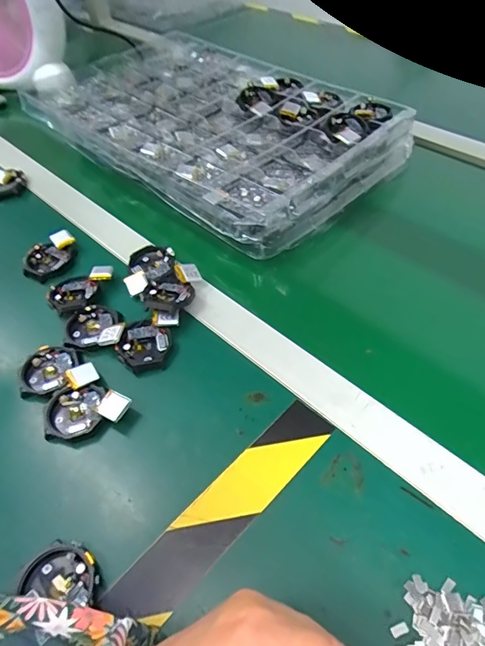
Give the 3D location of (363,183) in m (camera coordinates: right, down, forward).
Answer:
(0.153, -0.176, 0.541)

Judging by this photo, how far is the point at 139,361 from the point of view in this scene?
382mm

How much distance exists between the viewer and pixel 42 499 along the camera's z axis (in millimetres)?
314

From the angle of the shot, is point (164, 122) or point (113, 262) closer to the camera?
point (113, 262)

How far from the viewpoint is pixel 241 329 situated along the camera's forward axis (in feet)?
1.348

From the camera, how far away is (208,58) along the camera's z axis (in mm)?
746

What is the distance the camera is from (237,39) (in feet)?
3.951

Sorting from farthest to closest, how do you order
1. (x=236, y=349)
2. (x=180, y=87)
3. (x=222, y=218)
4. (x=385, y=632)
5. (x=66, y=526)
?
1. (x=180, y=87)
2. (x=222, y=218)
3. (x=236, y=349)
4. (x=66, y=526)
5. (x=385, y=632)

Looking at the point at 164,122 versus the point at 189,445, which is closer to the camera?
the point at 189,445

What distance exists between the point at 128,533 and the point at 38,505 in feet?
0.235

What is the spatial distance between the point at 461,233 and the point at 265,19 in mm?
953

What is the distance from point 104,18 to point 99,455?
1324mm

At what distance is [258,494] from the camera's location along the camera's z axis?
0.308m

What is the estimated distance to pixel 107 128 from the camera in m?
0.590

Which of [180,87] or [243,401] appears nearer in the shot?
[243,401]

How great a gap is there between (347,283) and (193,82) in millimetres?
419

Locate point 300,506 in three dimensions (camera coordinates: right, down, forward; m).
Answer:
(0.041, 0.130, 0.302)

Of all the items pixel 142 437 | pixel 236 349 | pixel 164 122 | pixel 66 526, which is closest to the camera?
pixel 66 526

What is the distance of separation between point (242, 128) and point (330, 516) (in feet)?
1.532

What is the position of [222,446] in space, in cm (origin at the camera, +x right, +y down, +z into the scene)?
(-1.6, 9.7, 33.4)

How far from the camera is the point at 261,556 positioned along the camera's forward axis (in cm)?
28.5

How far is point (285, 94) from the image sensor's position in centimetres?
60.9

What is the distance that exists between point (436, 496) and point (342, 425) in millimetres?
79
